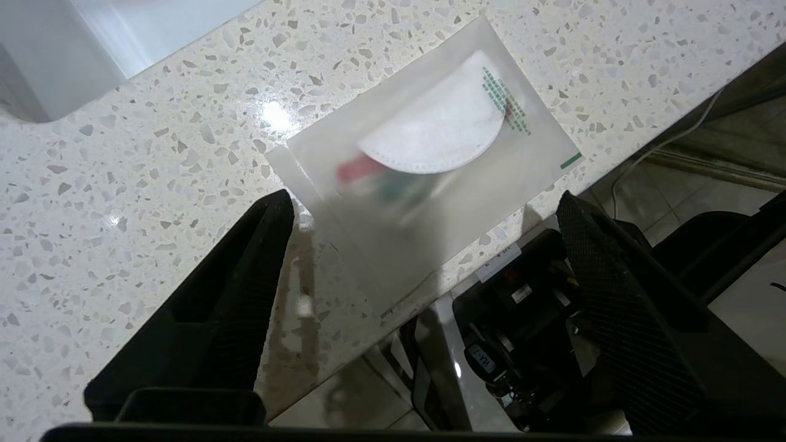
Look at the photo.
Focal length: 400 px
1. Can u tell how long the white plastic-wrapped packet located at x=430, y=158 is
Around 9.8 centimeters
2. Can you estimate how wide the white plastic-wrapped packet located at x=430, y=158 actually is?
Around 6.8 centimeters
